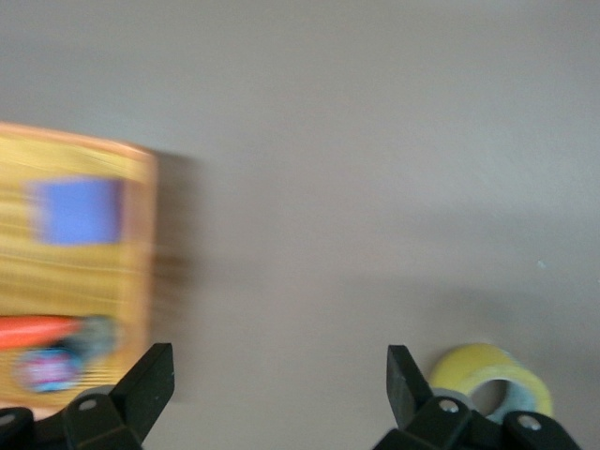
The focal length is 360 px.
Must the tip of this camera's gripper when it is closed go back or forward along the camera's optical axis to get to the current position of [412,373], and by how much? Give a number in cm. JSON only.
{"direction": "back", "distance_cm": 4.0}

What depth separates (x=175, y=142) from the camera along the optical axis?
38.4cm

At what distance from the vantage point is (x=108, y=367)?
38.0cm

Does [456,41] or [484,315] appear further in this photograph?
[484,315]

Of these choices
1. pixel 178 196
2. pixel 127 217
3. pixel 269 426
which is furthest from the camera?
pixel 269 426

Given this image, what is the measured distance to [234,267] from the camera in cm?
40.0

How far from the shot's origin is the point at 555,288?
40.0cm

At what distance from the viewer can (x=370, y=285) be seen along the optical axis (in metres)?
0.402

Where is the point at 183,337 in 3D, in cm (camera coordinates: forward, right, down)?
(41.0, -13.6, 12.3)

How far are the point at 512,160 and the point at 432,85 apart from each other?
0.117 m

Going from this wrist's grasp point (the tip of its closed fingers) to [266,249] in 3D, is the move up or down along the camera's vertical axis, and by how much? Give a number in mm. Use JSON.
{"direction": "up", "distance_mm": 40}

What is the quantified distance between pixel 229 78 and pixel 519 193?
0.332 metres

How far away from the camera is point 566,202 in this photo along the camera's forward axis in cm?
38.8

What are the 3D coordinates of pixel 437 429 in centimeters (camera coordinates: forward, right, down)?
(9.4, 3.5, 5.3)

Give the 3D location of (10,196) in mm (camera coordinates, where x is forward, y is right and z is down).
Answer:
(391, -317, -35)

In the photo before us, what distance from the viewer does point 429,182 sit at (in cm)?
38.8

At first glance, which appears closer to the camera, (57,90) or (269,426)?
(57,90)

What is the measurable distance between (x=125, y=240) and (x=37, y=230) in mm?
104

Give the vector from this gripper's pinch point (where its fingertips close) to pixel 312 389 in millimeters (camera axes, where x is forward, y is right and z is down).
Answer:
(254, 21, 123)

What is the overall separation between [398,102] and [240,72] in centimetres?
16.8

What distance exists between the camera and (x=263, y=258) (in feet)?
1.310

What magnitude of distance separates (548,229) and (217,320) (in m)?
0.379

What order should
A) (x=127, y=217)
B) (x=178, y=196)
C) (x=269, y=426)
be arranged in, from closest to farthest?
1. (x=127, y=217)
2. (x=178, y=196)
3. (x=269, y=426)

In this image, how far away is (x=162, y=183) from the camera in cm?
38.8

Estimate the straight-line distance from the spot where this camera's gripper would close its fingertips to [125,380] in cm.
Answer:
6.7

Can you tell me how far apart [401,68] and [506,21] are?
0.379 ft

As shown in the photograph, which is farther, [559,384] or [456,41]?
[559,384]
